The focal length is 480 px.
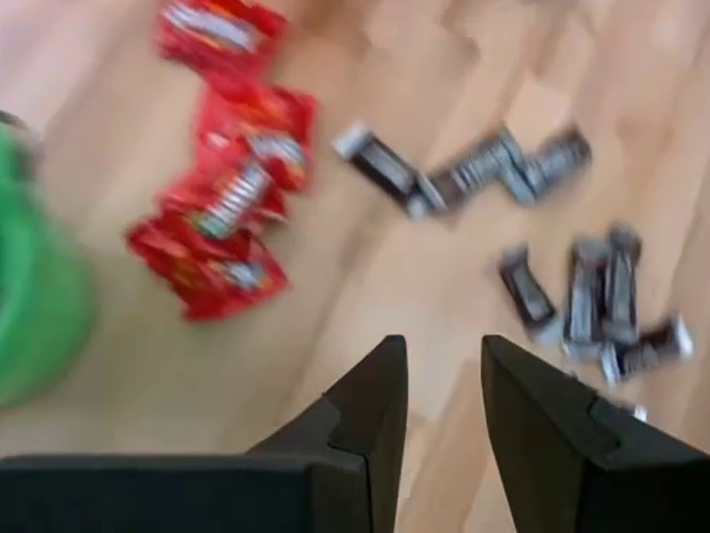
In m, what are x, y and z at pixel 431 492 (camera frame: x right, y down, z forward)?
(0.051, 0.149, 0.311)

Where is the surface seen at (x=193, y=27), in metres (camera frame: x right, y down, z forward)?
(-0.111, -0.166, 0.345)

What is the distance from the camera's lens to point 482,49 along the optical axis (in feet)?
1.25

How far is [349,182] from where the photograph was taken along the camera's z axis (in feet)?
1.14

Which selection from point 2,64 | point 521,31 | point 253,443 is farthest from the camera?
point 521,31

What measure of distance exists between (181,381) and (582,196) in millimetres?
321

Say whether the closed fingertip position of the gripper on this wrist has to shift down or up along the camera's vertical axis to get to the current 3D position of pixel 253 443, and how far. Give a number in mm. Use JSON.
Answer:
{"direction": "down", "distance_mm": 91}

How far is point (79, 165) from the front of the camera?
0.33 m

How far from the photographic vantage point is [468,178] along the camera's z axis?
0.35 m

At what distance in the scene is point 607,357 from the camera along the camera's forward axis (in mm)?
333

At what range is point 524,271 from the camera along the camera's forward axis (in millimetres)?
338

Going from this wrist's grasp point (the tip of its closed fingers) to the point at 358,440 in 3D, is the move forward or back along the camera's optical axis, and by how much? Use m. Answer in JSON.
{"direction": "back", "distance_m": 0.046}

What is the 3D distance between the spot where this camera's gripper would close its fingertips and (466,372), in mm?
235

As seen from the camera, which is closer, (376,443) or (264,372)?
(376,443)

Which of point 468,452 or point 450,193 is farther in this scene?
point 450,193

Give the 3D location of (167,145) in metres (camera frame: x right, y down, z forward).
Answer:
(-0.126, -0.082, 0.339)

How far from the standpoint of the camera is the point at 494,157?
13.86 inches

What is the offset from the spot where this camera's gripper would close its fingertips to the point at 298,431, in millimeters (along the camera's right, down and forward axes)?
(-28, 2, -43)

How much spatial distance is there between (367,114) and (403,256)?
0.363ft

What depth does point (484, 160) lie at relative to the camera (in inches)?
13.79

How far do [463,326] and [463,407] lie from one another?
0.06 metres

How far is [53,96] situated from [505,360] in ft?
1.19

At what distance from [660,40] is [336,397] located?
48.7 centimetres

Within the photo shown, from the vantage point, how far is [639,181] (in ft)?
1.23

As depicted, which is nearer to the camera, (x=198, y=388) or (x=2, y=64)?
(x=198, y=388)

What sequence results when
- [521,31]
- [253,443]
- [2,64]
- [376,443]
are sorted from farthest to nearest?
[521,31] > [2,64] > [253,443] > [376,443]

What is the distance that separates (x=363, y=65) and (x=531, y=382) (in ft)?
1.11
